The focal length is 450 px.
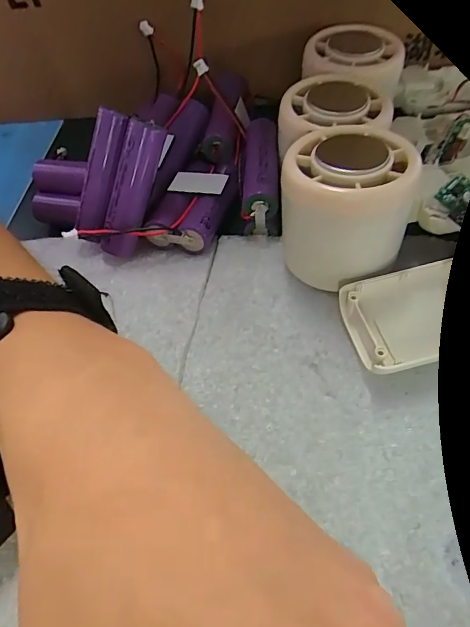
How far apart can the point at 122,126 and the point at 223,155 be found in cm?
7.1

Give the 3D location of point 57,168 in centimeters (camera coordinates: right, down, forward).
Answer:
(-10.1, -8.3, 25.4)

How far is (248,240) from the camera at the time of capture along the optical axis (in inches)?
9.36

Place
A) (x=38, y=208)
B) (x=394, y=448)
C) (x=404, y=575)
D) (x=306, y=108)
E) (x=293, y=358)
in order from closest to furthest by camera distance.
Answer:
(x=404, y=575) < (x=394, y=448) < (x=293, y=358) < (x=306, y=108) < (x=38, y=208)

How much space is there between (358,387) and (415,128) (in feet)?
0.542

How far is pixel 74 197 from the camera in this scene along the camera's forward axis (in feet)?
0.846

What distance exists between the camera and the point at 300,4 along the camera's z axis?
9.94 inches

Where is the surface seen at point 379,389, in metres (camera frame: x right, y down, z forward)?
(0.058, 0.031, 0.180)

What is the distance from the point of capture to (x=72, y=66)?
30.0 centimetres

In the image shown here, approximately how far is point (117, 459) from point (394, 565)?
0.340ft

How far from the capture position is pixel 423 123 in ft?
0.847

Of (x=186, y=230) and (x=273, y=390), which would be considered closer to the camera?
(x=273, y=390)

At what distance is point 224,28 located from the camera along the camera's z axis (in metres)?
0.264

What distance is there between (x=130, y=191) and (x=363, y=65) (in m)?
0.149

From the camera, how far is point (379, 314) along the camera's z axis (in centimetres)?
19.5

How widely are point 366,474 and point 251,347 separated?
0.227ft

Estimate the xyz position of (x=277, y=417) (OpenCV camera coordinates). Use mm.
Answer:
(17, 42, 179)

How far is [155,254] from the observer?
0.774ft

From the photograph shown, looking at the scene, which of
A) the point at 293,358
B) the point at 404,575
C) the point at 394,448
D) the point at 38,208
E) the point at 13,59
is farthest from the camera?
the point at 13,59

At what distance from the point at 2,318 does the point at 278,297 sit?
121 mm

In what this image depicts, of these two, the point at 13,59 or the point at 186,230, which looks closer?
the point at 186,230

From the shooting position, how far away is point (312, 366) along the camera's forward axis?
0.631ft

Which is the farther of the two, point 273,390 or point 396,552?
point 273,390
